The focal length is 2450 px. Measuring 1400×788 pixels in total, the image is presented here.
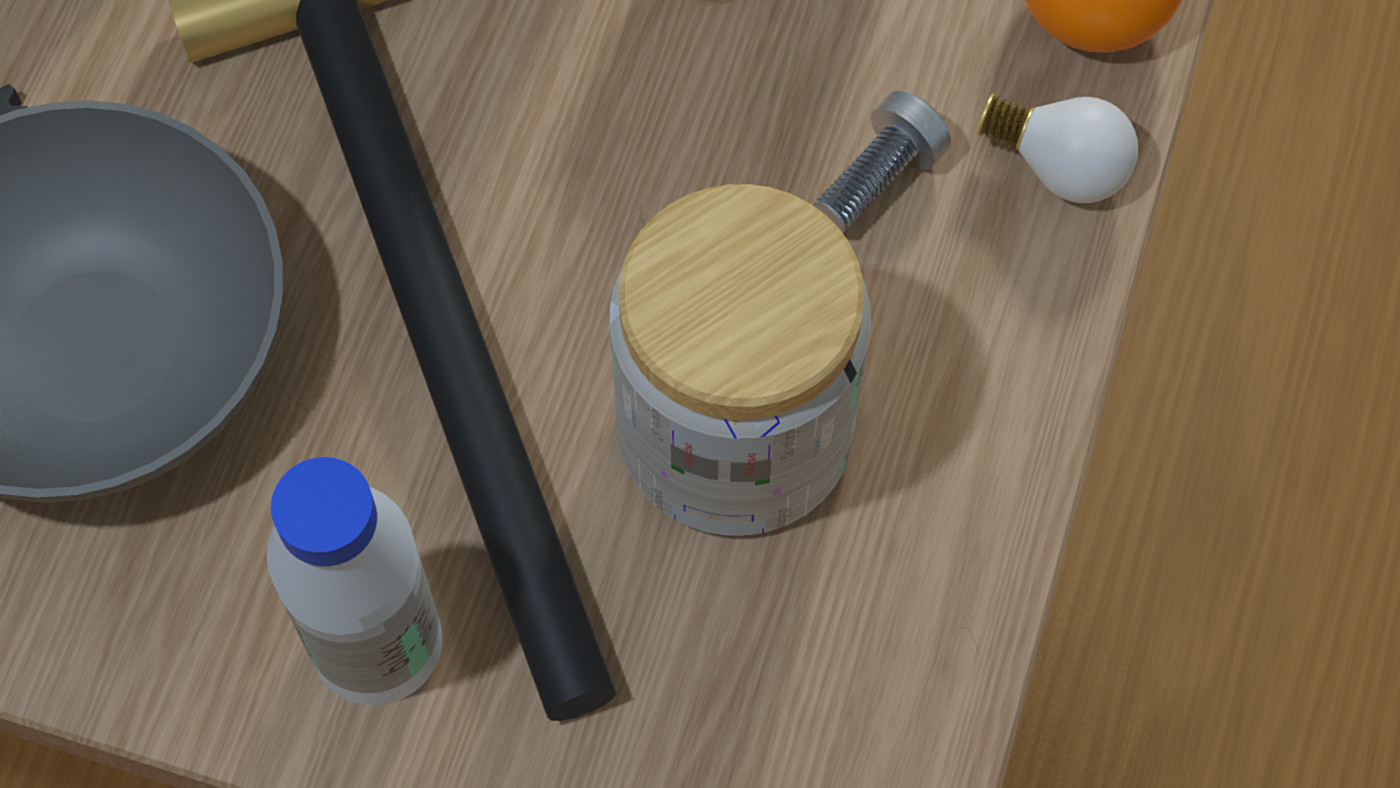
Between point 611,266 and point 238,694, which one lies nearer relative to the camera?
point 238,694

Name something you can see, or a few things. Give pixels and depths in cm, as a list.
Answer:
- bottle (352,582): 74.1 cm
- jar (738,358): 76.3 cm

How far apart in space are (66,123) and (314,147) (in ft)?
0.307

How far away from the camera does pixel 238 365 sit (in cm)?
87.0

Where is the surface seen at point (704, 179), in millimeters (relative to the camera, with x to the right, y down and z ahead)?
(2, -81, 921)

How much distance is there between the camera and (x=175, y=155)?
884 millimetres

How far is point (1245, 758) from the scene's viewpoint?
174.5cm

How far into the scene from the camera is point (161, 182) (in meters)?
0.894

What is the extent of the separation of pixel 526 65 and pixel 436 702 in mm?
253

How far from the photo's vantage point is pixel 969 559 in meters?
0.862

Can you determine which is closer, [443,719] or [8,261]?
[443,719]

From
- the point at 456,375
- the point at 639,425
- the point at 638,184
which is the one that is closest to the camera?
the point at 639,425

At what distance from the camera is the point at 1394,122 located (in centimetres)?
194.6

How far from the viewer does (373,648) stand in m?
0.784

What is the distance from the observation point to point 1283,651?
1776 mm

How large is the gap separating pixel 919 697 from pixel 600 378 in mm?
163

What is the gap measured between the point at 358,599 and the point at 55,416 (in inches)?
7.47

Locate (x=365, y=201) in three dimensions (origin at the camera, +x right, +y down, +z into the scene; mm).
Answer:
(-122, -70, 895)
